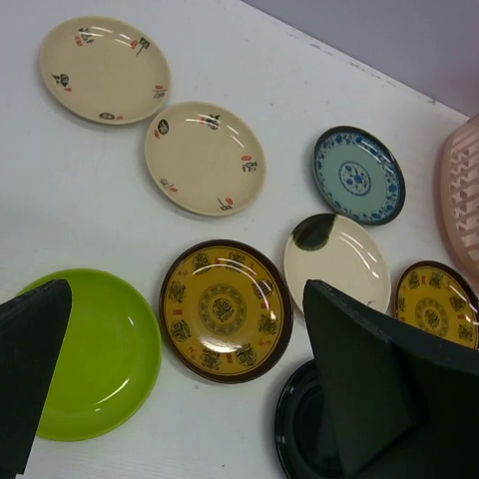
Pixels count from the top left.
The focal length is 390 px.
(1) Along the approach direction, how far must the gripper still advance to reach the brown-gold plate near (224, 299)? Measure in centimeters. Answer in JSON.
Solution: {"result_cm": 13.8}
(2) State the lateral offset of the round cream plate near (104, 69) with respect to the gripper tips. Measure in centimeters. Answer in JSON. Use signs: + is right.
Solution: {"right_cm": -10.9}
(3) How far does the lime green plate near (109, 363) sit from the gripper fingertips? Measure in centimeters. Answer in JSON.
Solution: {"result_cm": 25.0}
(4) Relative to my fingertips, how far to the side is the brown-gold plate near (224, 299)? Measure in centimeters. Answer in JSON. Positive means right.
Solution: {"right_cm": 3.0}
(5) How far from the camera would you say the round cream plate near (104, 69) is? Measure in centimeters. Answer in JSON.
Solution: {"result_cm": 46.0}
